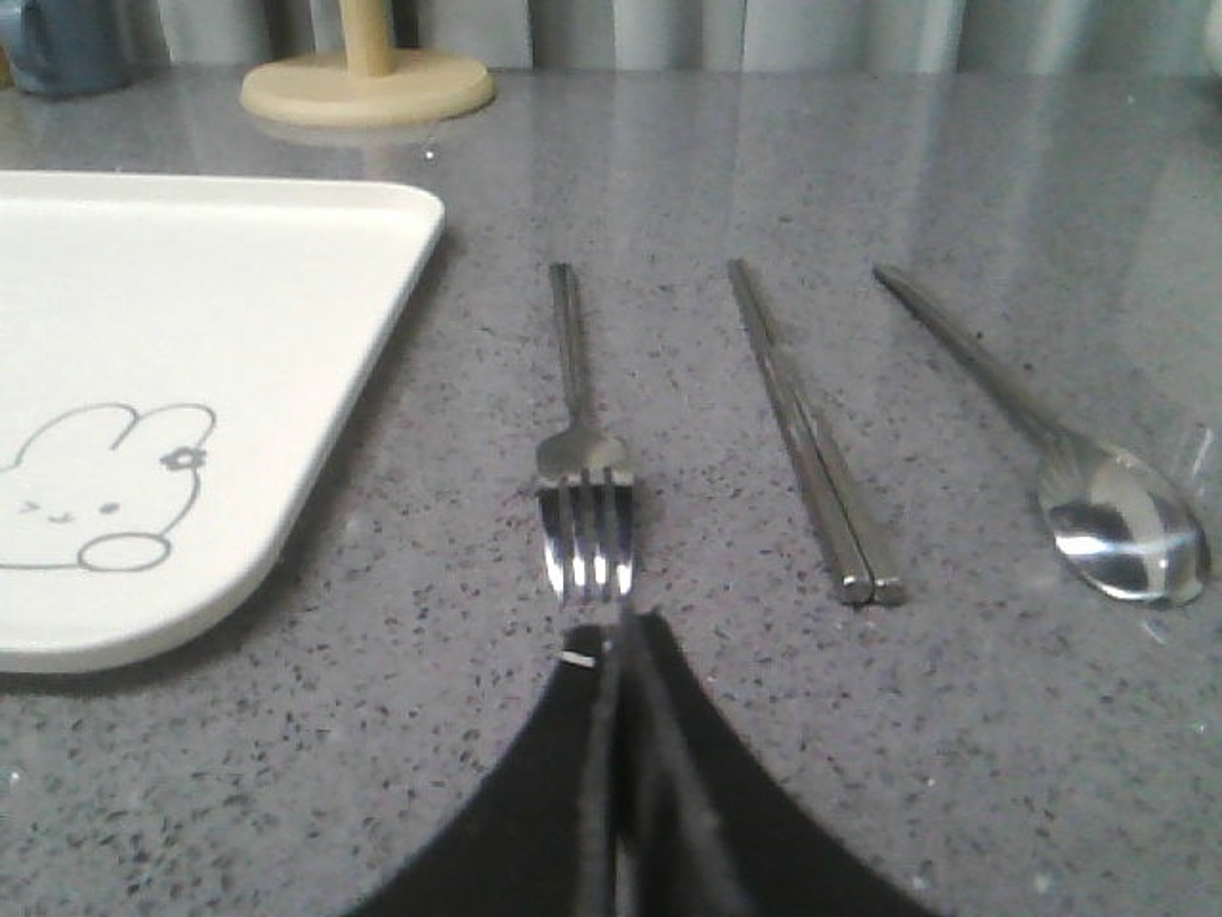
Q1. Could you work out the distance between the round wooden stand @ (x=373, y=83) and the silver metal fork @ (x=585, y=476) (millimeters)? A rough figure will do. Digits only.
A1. 409

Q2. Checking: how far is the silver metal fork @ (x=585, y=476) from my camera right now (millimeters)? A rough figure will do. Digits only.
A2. 231

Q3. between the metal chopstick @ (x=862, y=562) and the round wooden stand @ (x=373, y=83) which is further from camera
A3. round wooden stand

